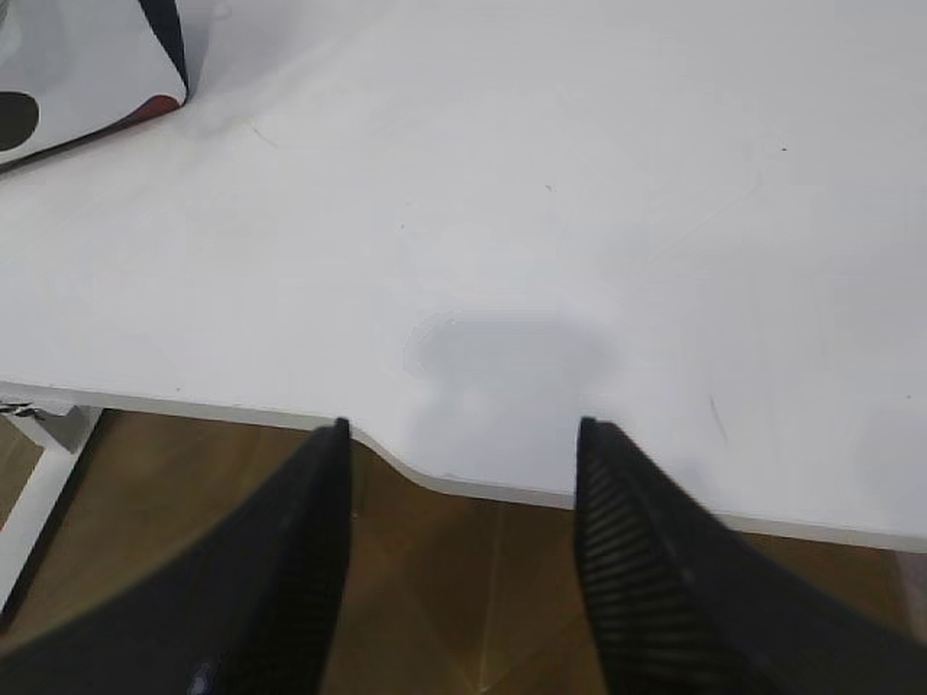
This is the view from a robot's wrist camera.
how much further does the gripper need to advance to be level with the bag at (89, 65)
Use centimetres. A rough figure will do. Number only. 38
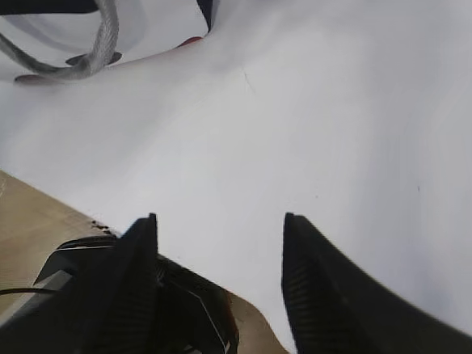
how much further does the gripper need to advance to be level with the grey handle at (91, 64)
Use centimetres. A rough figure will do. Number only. 23
